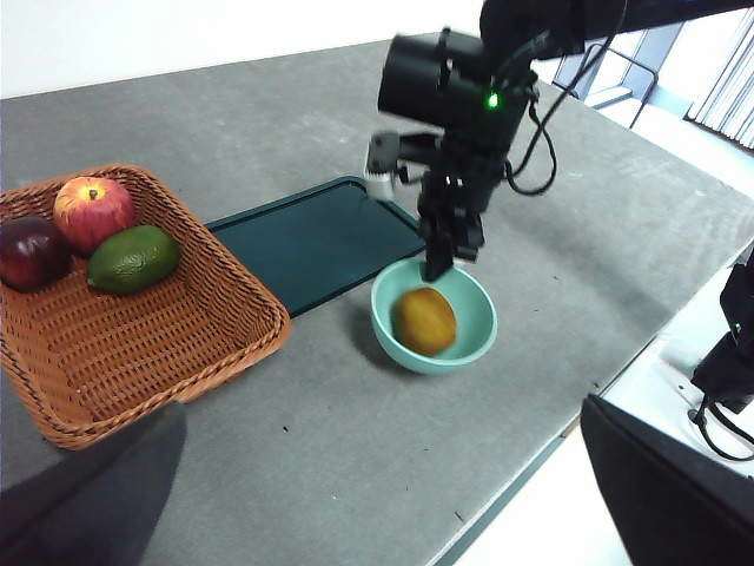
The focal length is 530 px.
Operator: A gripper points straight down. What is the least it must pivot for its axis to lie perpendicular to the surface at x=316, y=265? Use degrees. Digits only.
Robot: 0
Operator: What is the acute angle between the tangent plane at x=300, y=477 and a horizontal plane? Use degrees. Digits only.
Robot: 0
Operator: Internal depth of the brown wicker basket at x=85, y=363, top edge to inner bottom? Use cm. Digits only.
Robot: 5.4
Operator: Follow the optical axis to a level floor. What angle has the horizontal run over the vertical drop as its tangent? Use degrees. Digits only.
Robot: 47
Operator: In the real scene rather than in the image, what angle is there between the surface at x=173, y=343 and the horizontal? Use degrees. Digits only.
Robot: 1
